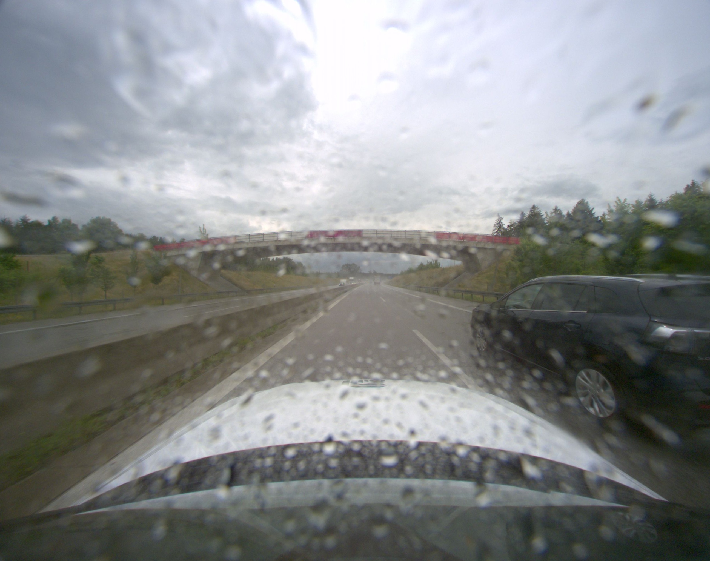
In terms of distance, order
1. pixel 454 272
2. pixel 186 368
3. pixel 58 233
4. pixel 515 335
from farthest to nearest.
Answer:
pixel 454 272 > pixel 58 233 > pixel 186 368 > pixel 515 335

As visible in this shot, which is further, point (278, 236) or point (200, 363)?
point (278, 236)

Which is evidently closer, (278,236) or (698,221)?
(698,221)

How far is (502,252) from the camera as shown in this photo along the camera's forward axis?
119 feet

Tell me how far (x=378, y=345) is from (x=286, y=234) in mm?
33464

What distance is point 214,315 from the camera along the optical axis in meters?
6.06

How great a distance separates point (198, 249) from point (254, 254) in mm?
7287

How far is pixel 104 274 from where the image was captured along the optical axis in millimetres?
21452

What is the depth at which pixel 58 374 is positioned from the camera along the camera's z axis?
285cm

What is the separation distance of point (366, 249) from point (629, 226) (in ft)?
95.1

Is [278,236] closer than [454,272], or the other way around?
[278,236]

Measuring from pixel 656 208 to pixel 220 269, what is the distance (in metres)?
47.2

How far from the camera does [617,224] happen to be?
1277 centimetres

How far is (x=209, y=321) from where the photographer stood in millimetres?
5723

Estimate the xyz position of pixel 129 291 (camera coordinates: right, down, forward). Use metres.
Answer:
(-22.92, 1.20, 26.45)

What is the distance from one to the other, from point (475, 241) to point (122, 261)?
44286 millimetres

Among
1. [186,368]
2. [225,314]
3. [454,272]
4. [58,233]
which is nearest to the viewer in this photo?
[186,368]

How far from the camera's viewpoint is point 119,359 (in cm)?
357

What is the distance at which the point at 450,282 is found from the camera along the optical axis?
4372 centimetres

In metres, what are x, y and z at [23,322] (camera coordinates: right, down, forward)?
(-15.62, 1.99, 12.35)

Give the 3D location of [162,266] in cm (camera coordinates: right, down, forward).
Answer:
(-1933, -121, 2594)

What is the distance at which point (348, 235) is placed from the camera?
36.8 metres

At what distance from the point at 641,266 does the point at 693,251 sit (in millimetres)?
2004
